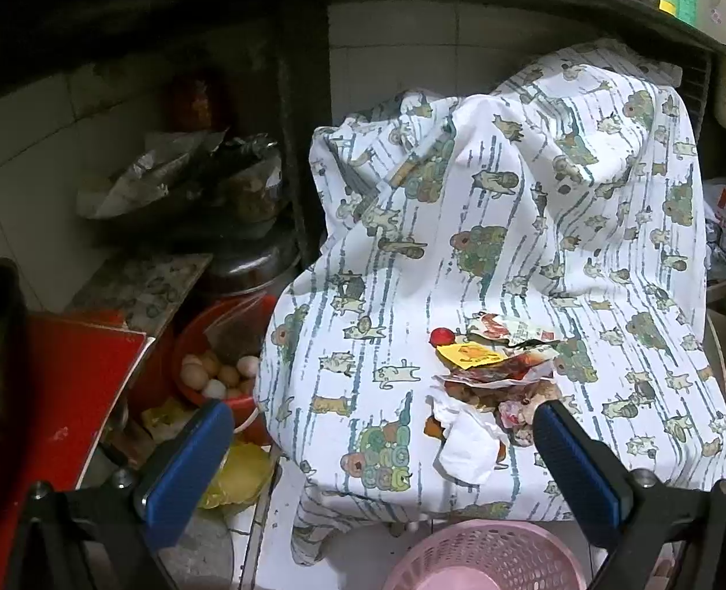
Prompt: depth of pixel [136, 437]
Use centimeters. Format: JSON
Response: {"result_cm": 38.5}

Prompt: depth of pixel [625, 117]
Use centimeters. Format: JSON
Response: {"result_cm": 35.5}

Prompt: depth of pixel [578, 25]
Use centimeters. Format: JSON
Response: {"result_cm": 53.1}

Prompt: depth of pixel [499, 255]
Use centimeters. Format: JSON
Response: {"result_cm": 41.6}

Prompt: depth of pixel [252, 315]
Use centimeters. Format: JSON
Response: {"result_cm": 56.2}

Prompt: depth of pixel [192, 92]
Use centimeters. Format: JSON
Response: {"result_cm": 64.0}

